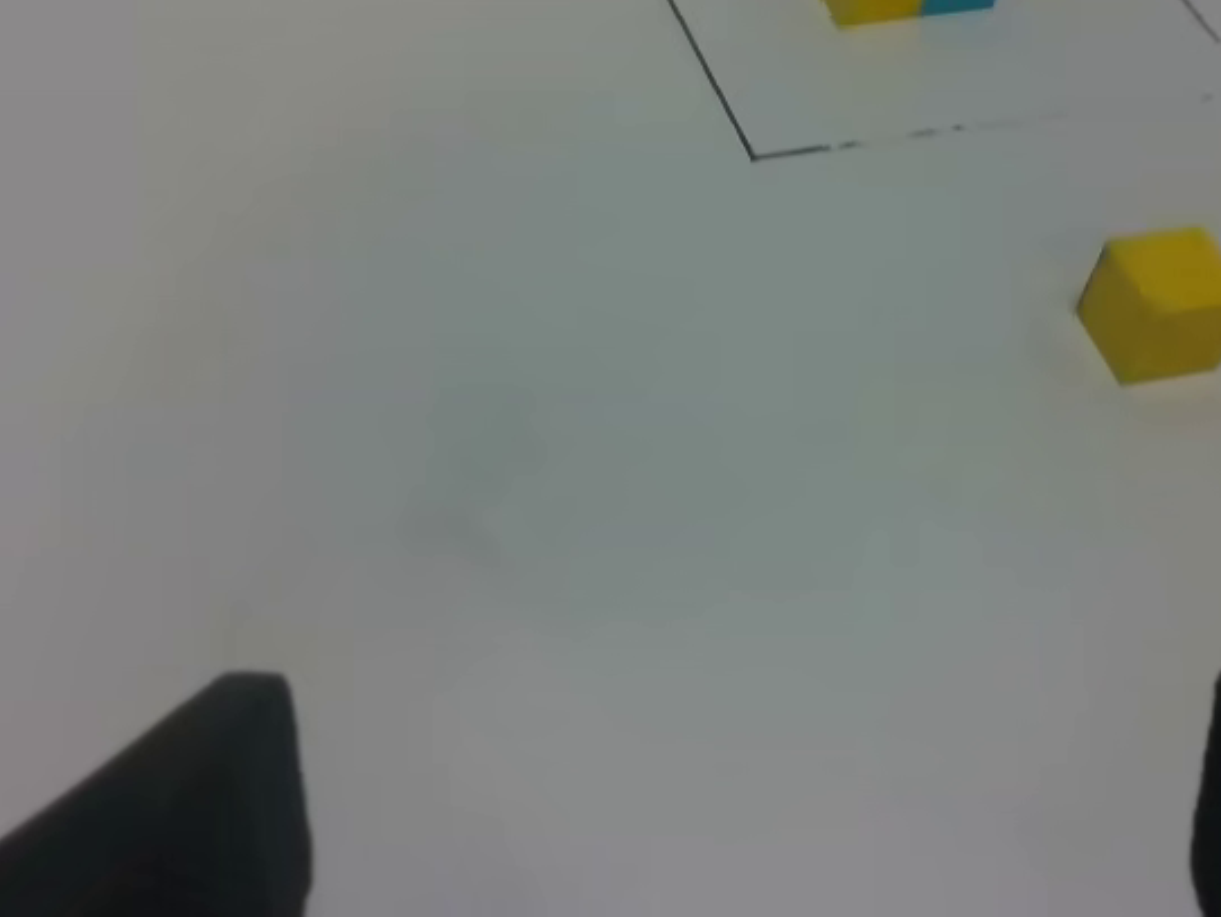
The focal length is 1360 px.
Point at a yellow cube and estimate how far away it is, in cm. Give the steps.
Location: (1168, 303)
Endpoints: (1154, 232), (1176, 375)
Size in the image = √((1176 - 1154)² + (375 - 232)²) = 145 px
Real size ≈ 5.1 cm
Distance from the camera = focal length × real size / size in the image = 1360 × 5.1 / 145 = 47.8 cm
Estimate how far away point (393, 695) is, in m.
0.395
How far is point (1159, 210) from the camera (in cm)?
55.8
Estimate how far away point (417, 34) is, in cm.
59.4
